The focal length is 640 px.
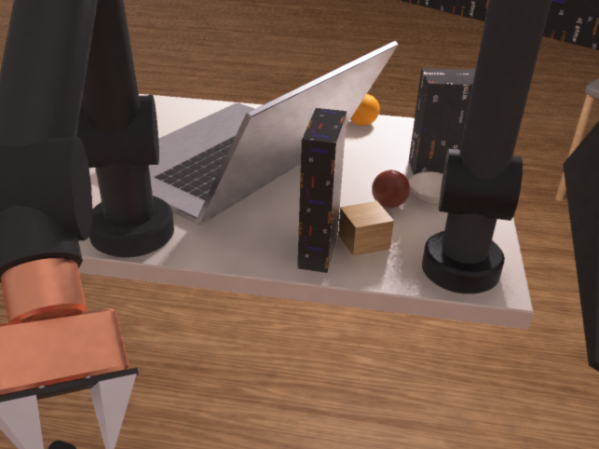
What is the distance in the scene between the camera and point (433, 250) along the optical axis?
81.7 centimetres

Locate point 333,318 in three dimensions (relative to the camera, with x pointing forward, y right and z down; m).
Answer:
(1.915, 0.104, 0.281)

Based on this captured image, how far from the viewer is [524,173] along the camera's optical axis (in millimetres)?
2696

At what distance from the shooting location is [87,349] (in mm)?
487

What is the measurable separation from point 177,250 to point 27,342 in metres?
0.399

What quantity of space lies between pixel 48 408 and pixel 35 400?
128.1 cm

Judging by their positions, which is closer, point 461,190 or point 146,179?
point 461,190

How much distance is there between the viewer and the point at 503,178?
2.381 ft

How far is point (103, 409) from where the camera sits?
18.75 inches

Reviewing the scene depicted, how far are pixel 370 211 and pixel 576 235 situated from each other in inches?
25.19

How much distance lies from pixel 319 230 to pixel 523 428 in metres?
1.087

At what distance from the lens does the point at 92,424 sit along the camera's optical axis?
5.136 feet

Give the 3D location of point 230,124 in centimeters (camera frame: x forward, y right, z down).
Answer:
(116.5, -12.5, -18.2)

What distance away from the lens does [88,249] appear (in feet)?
2.811

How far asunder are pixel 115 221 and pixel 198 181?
7.30 inches

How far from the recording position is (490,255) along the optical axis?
31.88 inches

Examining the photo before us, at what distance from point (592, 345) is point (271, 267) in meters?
0.648

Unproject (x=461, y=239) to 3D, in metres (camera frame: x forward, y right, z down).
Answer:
(0.780, 0.197, 0.019)

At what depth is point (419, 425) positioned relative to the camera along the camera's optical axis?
5.224 feet
